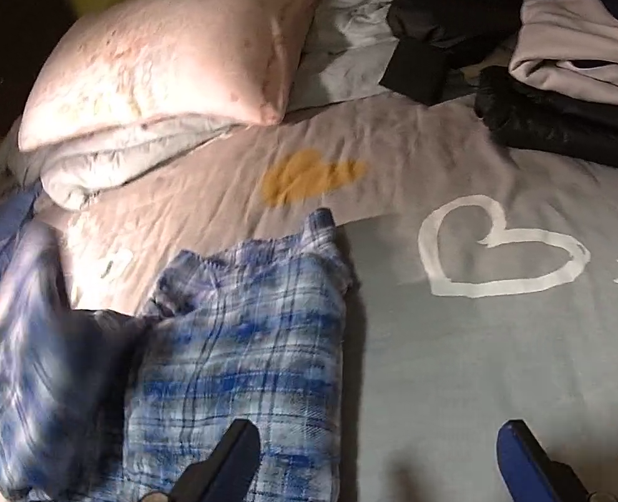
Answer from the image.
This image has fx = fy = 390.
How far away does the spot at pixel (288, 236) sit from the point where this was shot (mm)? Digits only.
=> 369
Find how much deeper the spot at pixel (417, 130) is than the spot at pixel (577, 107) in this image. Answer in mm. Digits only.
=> 154
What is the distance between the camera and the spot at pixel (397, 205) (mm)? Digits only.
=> 347
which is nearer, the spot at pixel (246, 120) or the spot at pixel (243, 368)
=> spot at pixel (243, 368)
